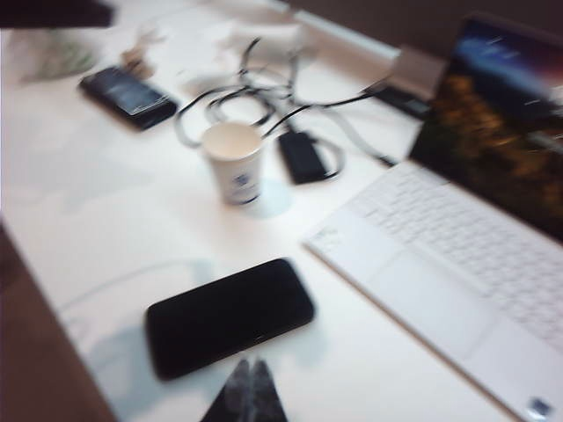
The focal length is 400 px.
<question>Determine the axial distance between the fingertips and the phone seen at (230, 316). Answer in inches. Answer in JSON.</question>
<answer>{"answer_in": 8.7}</answer>
<question>Going 5 inches along the direction the fingers point: short of the paper cup seen at (233, 162) still? Answer in JSON.</question>
<answer>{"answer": true}</answer>
<question>My fingers vs the paper cup seen at (233, 162): how far apart, left to right? Answer in inches. Answer in JSON. Count right as positive.</question>
<answer>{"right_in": -2.2}</answer>
<question>Is the phone seen at (230, 316) left or right of the gripper, and by how much? Answer in inches. Answer in JSON. Positive means right.</question>
<answer>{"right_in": -2.1}</answer>
